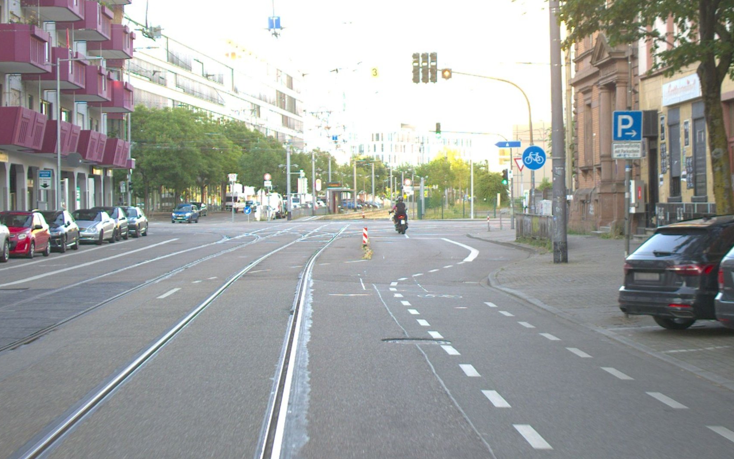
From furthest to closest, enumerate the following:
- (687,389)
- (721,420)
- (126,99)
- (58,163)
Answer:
(126,99) → (58,163) → (687,389) → (721,420)

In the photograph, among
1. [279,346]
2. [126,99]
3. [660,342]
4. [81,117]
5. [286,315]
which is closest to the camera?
[279,346]

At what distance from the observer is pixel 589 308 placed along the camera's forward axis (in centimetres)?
2276

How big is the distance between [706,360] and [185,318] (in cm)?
741

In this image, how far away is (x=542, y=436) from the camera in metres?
9.89

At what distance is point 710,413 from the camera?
11.3 m

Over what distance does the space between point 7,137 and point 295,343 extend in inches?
1372

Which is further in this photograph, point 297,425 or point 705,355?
point 705,355

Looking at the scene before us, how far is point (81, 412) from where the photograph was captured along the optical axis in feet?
35.4

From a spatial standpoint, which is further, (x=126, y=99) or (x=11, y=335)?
(x=126, y=99)

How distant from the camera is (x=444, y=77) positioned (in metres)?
52.0

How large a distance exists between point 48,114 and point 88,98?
16.6 meters

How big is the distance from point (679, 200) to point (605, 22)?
25.1 metres

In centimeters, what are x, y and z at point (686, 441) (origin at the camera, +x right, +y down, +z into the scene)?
(214, 141, 994)

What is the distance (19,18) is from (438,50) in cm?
1519

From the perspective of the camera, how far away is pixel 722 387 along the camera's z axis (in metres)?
13.1

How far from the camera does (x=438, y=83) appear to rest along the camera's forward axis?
52.1m

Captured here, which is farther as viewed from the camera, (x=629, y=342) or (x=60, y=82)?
(x=60, y=82)

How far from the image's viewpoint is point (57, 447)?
30.8ft

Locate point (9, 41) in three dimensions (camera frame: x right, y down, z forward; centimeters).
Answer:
(-1181, -617, 4873)

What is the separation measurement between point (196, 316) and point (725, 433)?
1068cm

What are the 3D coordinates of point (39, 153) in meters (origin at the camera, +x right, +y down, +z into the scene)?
(-12.57, -2.88, 56.67)

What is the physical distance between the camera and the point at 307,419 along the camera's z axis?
33.6 feet
